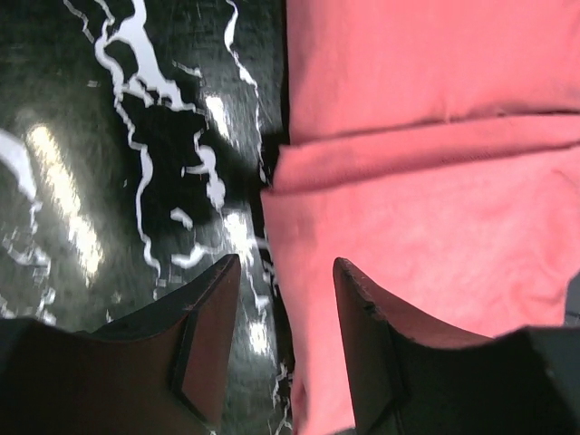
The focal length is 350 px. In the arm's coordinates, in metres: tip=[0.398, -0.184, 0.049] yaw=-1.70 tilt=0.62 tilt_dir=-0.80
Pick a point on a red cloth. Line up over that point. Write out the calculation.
Red cloth: at (430, 167)
Spot straight below the gripper: (269, 246)
Offset right in the picture ~ 0.085 m
Offset up in the picture ~ 0.032 m
Picture right, in the arm's axes = (cos(yaw), sin(yaw)) = (cos(-1.70), sin(-1.70)) = (-0.129, -0.992)
Picture up, in the arm's axes = (-sin(yaw), cos(yaw)) = (0.992, -0.129)
Move = offset right * picture right + offset up * picture up = 0.085 * (-0.129, -0.992) + 0.032 * (0.992, -0.129) = (0.021, -0.088) m
New position = tip + move = (0.398, -0.184) + (0.021, -0.088) = (0.419, -0.272) m
Length of the move = sqrt(0.021**2 + (-0.088)**2) = 0.090 m
Lined up already (within 0.02 m)? 0.090 >= 0.02, so no
